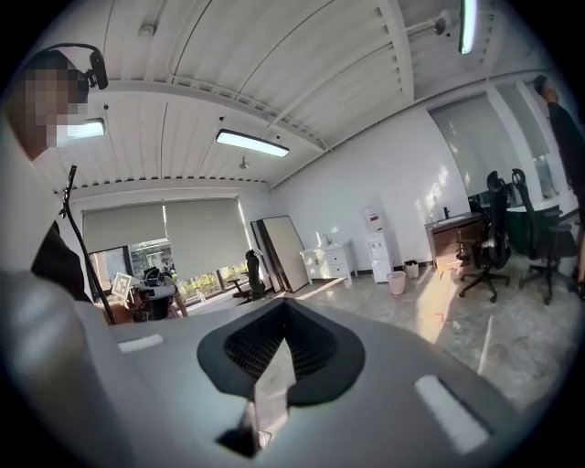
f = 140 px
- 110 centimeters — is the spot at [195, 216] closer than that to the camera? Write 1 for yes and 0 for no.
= 0
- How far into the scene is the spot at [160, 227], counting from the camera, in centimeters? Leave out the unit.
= 215.2
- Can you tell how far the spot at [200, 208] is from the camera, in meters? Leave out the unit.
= 2.807
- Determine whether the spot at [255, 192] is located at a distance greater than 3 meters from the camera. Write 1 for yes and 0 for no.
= 1
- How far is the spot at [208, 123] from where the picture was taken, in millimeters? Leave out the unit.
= 1450
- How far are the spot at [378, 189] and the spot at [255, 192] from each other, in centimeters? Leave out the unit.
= 305.9
